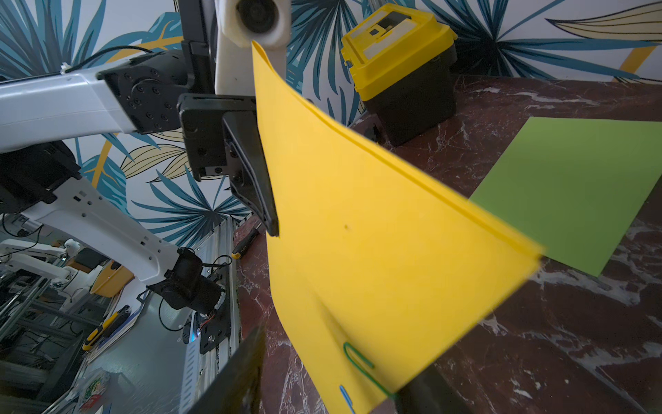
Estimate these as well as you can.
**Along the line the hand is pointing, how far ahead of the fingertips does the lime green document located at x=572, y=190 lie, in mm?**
202mm

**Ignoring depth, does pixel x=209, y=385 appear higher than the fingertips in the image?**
no

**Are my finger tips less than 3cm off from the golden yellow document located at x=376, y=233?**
no

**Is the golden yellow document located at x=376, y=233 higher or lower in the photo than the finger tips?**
higher

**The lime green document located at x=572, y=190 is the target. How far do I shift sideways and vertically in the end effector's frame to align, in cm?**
right: 30.3cm / down: 2.6cm

